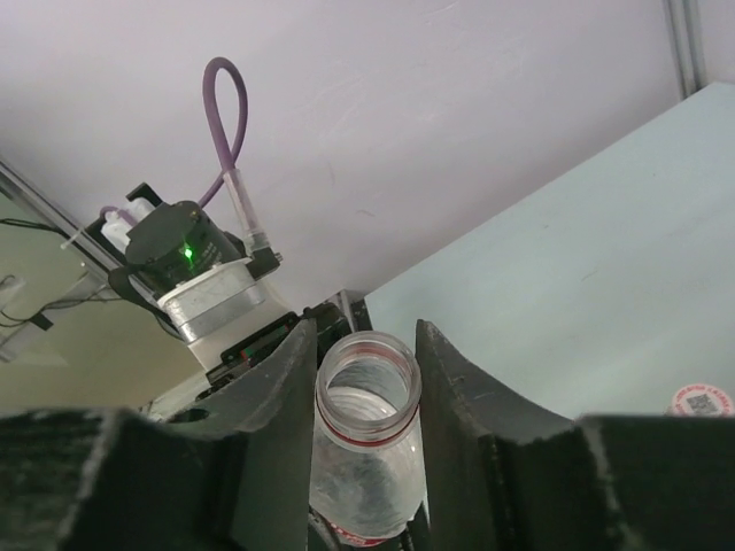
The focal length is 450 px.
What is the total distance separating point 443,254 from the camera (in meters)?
0.812

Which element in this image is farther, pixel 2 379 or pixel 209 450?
pixel 2 379

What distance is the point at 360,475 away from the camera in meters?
0.166

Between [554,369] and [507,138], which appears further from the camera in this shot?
[507,138]

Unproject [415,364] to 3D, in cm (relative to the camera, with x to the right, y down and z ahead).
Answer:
(1.3, 2.6, 13.4)

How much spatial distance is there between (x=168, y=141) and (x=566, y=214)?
2.101 feet

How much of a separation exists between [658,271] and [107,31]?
0.795 m

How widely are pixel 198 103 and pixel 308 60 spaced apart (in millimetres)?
182

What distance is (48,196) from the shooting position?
71.5 cm

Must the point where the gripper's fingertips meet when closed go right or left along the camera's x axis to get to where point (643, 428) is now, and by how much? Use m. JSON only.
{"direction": "right", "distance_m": 0.022}

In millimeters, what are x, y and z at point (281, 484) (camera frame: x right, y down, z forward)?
(-17, 38, 82)

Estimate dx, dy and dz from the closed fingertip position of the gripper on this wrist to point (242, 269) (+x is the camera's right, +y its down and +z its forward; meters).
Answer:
(-0.062, -0.021, 0.069)

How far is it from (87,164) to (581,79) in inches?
32.54

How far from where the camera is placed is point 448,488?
3.37 inches

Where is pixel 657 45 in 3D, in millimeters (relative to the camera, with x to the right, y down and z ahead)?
(484, -396, 754)

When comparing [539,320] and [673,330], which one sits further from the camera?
[539,320]

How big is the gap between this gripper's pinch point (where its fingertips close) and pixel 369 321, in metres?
0.642

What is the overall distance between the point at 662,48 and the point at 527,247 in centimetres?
42.9

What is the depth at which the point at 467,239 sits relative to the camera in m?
0.804

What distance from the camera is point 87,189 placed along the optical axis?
2.366ft

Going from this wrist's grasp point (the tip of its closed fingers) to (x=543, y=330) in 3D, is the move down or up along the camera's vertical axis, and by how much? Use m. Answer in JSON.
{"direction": "down", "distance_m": 0.049}

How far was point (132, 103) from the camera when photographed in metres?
0.667

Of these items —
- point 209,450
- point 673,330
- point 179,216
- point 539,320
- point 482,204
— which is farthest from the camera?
point 482,204

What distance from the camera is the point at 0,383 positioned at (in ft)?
2.761

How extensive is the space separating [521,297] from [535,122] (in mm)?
351

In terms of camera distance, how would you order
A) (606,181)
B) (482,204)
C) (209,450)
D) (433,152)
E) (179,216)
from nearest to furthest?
1. (209,450)
2. (179,216)
3. (606,181)
4. (433,152)
5. (482,204)

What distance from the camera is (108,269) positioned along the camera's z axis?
30.37 inches
